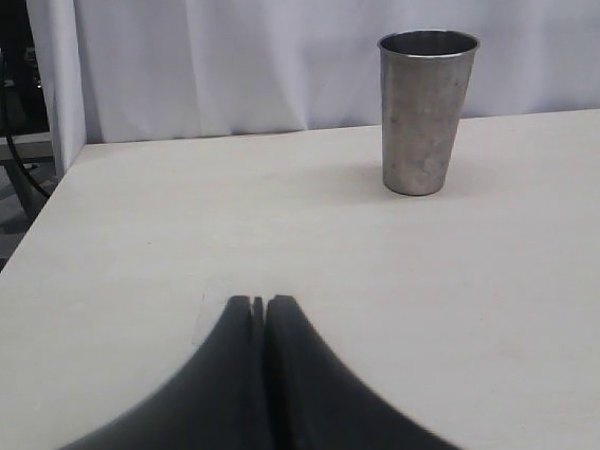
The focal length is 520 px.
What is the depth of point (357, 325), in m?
0.381
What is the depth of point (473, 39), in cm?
47.1
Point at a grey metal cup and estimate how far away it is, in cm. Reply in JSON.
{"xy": [426, 65], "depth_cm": 44.2}
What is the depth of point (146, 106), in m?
0.678
